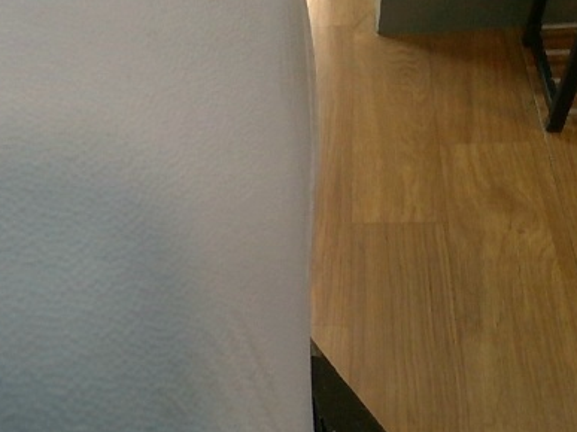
Input: What's the z-distance of point <451, 264> from the camera? Give it in mm.
Output: 664
Input: Tell me the distance between point <303, 350> and point <161, 169>. Give it in mm.
Output: 31
Input: How far from the camera would you say point <161, 169> is? Give it in mm.
Output: 63
